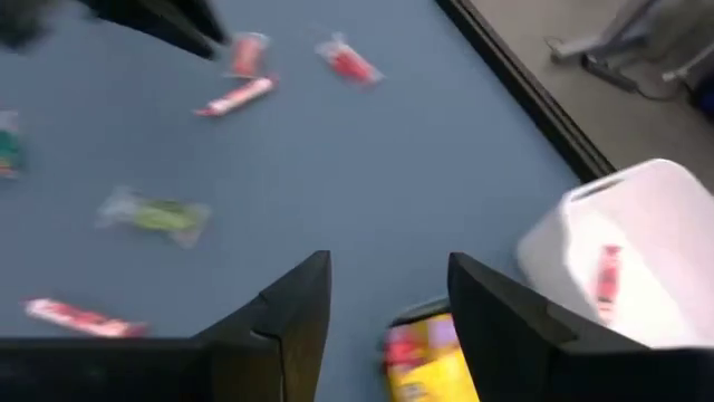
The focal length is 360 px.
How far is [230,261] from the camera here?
28.3 cm

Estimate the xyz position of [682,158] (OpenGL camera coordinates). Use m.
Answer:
(1.487, 0.207, -1.655)

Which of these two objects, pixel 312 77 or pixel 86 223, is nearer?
pixel 86 223

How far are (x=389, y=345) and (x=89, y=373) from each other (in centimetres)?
21.8

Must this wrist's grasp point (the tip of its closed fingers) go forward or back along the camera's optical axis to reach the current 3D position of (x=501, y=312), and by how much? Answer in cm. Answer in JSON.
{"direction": "back", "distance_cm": 3.5}

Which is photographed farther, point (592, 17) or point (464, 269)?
point (592, 17)

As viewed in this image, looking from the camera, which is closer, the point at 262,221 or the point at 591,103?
the point at 262,221

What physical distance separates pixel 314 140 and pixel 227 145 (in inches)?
3.13

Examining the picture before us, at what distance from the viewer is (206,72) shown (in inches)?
14.25

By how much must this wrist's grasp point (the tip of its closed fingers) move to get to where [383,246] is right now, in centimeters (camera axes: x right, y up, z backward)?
(0.9, -1.8, -20.1)

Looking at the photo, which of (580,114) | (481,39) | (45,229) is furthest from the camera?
(580,114)

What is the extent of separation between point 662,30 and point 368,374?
8.579 ft

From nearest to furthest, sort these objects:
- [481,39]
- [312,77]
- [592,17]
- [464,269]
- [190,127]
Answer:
[464,269] < [190,127] < [312,77] < [481,39] < [592,17]

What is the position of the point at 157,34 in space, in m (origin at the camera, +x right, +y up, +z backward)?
(-0.145, 0.121, -0.256)

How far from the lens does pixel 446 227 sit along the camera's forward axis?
1.077 ft

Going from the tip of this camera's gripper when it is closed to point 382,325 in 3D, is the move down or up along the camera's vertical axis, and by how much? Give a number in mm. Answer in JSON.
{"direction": "down", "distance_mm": 77}

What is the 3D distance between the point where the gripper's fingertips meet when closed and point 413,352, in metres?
0.15

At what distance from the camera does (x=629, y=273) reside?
13.10 inches

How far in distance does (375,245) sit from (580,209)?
209 millimetres

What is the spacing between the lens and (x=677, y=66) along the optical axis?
1915 mm

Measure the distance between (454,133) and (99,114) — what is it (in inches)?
13.28

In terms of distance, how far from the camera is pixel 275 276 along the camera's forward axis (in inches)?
11.17

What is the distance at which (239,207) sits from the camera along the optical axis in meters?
0.30

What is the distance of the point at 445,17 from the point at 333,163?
27.0 centimetres

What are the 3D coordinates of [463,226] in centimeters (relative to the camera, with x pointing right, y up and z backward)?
(9.5, -2.1, -33.2)

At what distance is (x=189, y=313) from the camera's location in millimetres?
262

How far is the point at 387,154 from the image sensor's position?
1.158ft
